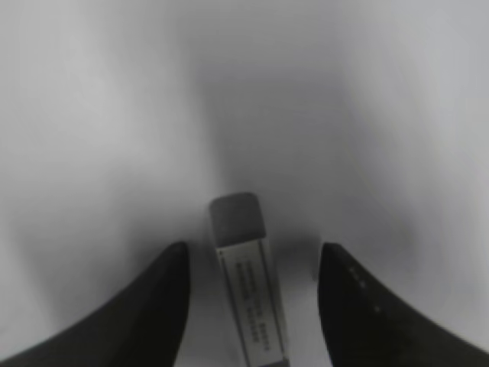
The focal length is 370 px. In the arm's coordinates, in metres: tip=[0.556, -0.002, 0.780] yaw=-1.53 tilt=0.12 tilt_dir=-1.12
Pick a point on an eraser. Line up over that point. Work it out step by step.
Eraser: at (248, 283)
Going straight down, the gripper lands at: (253, 280)
Error right in the picture ≈ -0.002 m
Error up in the picture ≈ 0.000 m
Picture right, in the arm's axes = (cos(yaw), sin(yaw)) = (cos(-1.53), sin(-1.53)) = (0.041, -0.999)
Picture up, in the arm's axes = (-sin(yaw), cos(yaw)) = (0.999, 0.041)
Move = error right × picture right + error up × picture up = -0.002 × (0.041, -0.999) + 0.000 × (0.999, 0.041) = (0.000, 0.002) m
Goal = tip + move = (0.556, -0.002) + (0.000, 0.002) = (0.556, 0.000) m
Distance to move = √(0.000² + 0.002²) = 0.002 m
Lined up already (within 0.02 m)? 0.002 < 0.02, so yes
